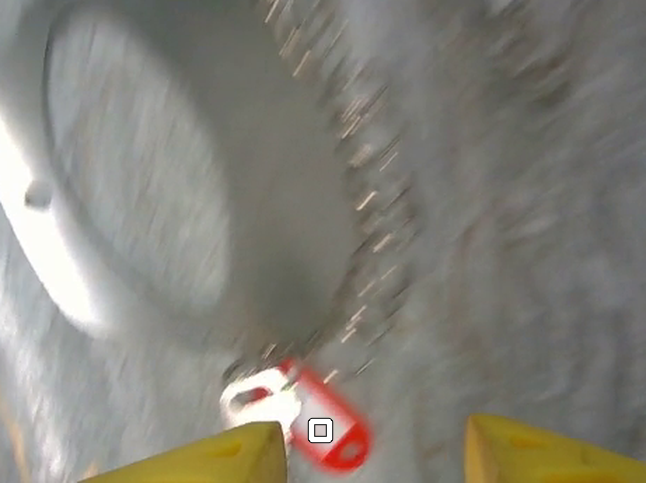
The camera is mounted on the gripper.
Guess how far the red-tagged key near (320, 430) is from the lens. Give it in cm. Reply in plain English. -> The red-tagged key near (320, 430) sits about 19.4 cm away.
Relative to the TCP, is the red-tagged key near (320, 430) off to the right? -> No.
